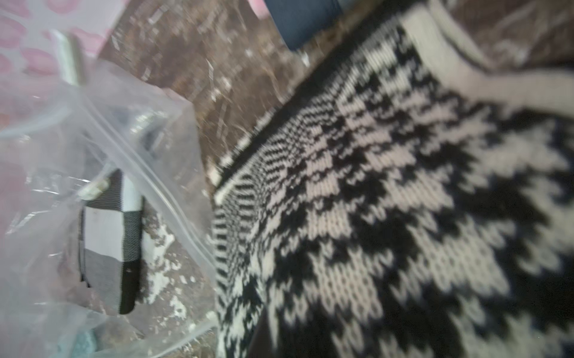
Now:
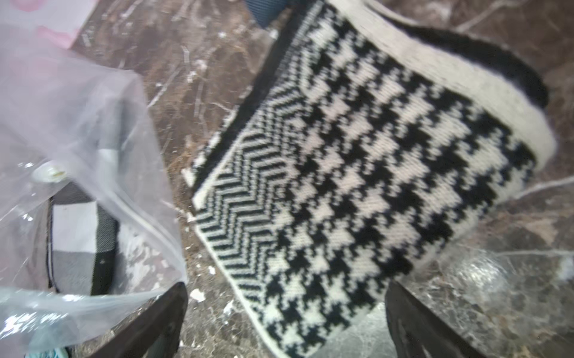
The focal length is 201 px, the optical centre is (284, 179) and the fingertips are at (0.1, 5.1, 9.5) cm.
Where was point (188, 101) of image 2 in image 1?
[211, 121]
